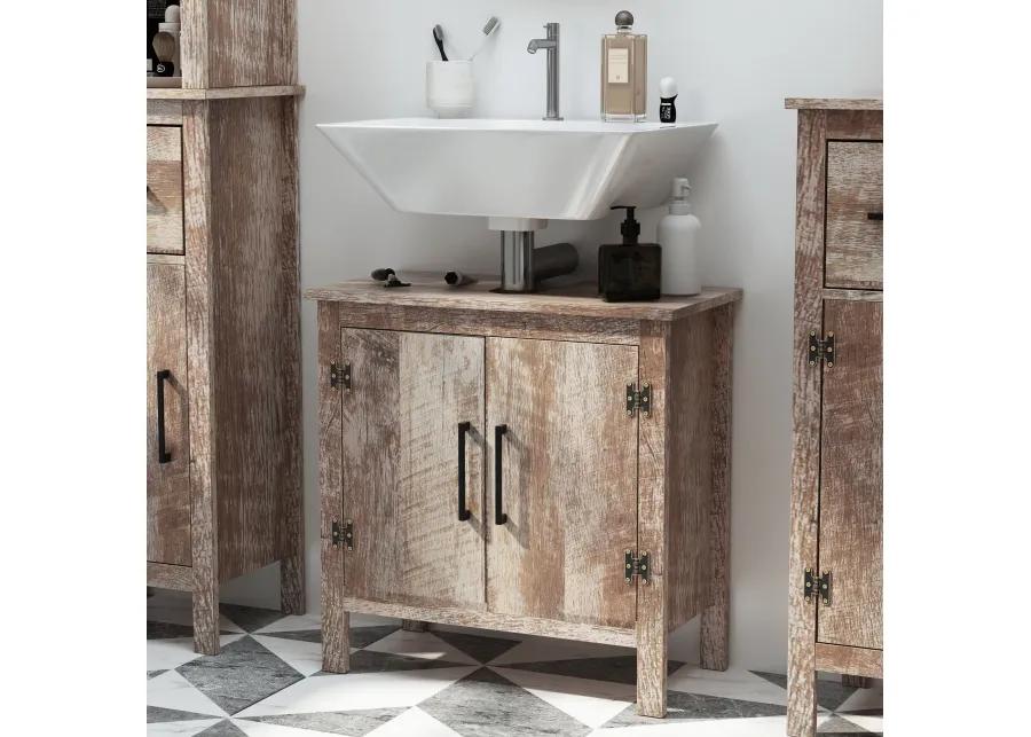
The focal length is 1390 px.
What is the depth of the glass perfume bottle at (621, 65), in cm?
280.1
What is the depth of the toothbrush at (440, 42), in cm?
310.9
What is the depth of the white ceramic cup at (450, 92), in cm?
305.1
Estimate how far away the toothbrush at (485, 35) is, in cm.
305.6
